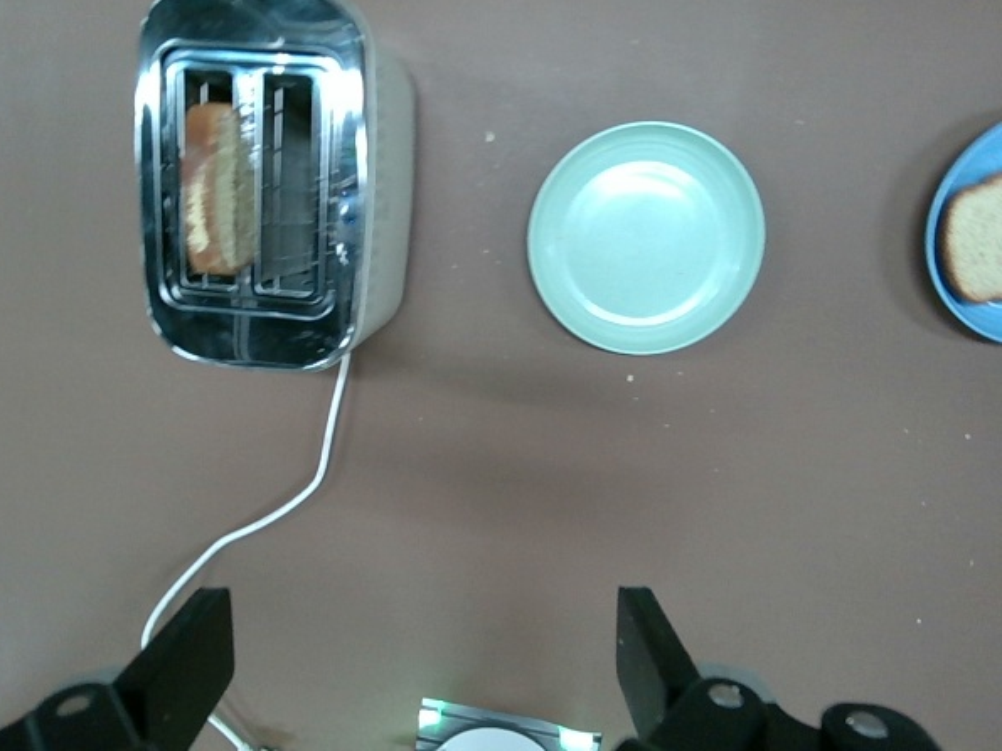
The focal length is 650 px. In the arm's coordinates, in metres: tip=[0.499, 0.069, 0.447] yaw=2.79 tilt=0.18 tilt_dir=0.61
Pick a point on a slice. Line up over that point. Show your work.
Slice: pixel (218, 187)
Spot straight below the gripper: (508, 305)
Gap right in the picture ≈ -0.163 m
Gap up in the picture ≈ 0.107 m
Picture right, in the arm's axes = (cos(yaw), sin(yaw)) = (cos(2.79), sin(2.79)) = (-0.939, 0.344)
Picture up, in the arm's axes = (-sin(yaw), cos(yaw)) = (-0.344, -0.939)
Move = gap right × picture right + gap up × picture up = -0.163 × (-0.939, 0.344) + 0.107 × (-0.344, -0.939) = (0.116, -0.157) m
New position = tip + move = (0.499, 0.069) + (0.116, -0.157) = (0.615, -0.088) m
Length of the move = √(0.116² + (-0.157)²) = 0.195 m
Lined up to begin with (within 0.02 m)? 0.195 ≥ 0.02, so no
